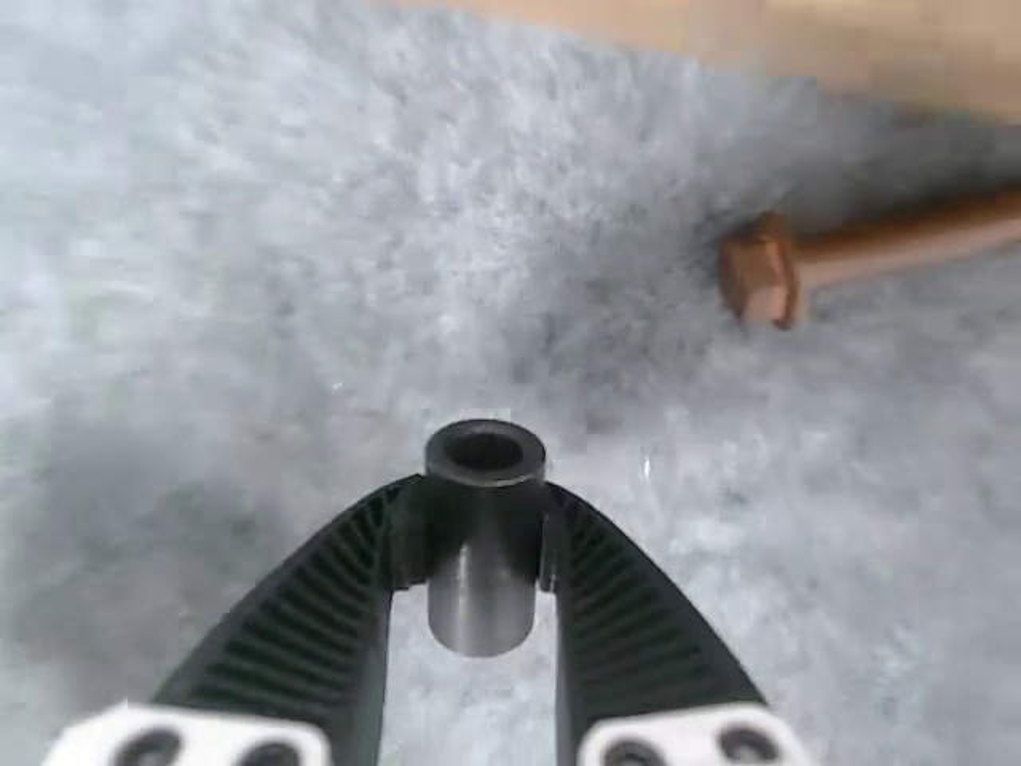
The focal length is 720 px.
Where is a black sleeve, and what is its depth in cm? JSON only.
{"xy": [482, 604], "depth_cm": 11.4}
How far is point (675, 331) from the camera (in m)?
0.138
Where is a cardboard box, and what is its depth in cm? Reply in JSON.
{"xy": [830, 39], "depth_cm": 11.5}
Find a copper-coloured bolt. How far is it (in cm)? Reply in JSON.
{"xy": [862, 254], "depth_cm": 11.8}
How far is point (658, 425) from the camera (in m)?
0.147
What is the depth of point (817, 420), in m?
0.145
